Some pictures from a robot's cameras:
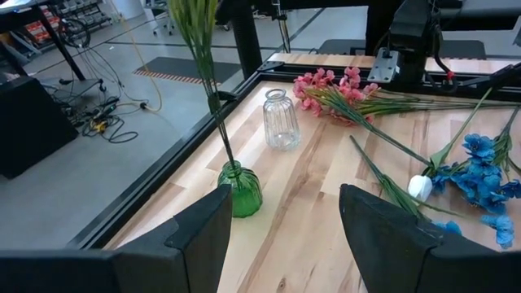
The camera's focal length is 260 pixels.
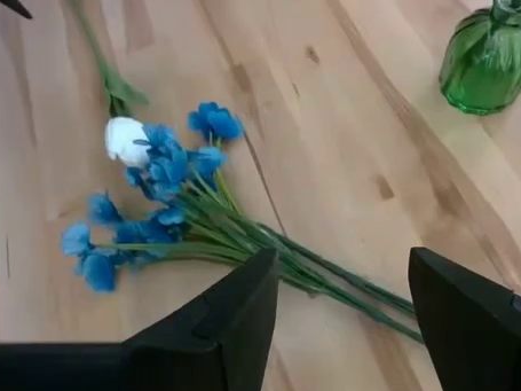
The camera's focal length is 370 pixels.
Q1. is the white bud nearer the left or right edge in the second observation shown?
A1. left

